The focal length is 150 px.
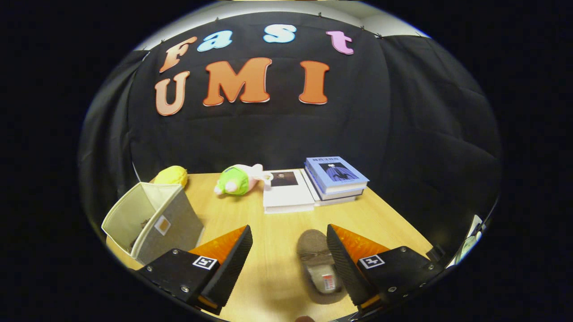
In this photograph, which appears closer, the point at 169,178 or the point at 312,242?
the point at 312,242

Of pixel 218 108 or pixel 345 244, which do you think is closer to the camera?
pixel 345 244

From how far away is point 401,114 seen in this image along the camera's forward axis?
0.677m

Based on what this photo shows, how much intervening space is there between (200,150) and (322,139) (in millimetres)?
717

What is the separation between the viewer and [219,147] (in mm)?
752

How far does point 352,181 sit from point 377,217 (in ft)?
0.531

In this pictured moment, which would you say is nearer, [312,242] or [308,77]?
[312,242]

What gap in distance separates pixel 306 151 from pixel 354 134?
12.75 inches

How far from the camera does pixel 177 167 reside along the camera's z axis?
0.524 metres

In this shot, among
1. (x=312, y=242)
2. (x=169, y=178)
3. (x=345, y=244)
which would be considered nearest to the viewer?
(x=345, y=244)

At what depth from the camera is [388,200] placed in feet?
2.914

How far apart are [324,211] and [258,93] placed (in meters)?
0.691

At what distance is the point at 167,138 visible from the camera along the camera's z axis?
0.669 meters

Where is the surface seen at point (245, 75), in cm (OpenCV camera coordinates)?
(-23.1, -54.9, 59.8)

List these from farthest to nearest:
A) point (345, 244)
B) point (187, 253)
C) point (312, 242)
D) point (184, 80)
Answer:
1. point (184, 80)
2. point (312, 242)
3. point (345, 244)
4. point (187, 253)

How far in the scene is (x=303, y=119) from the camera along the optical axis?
29.45 inches

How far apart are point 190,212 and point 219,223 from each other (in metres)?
0.117

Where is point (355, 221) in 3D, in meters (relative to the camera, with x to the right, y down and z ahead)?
(0.195, 0.188, 0.384)

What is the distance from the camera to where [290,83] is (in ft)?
2.141

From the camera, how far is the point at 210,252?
0.262ft

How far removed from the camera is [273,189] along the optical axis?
1.697ft

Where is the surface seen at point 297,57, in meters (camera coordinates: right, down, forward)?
(0.041, -0.682, 0.582)

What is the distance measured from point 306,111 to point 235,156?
1.586 feet
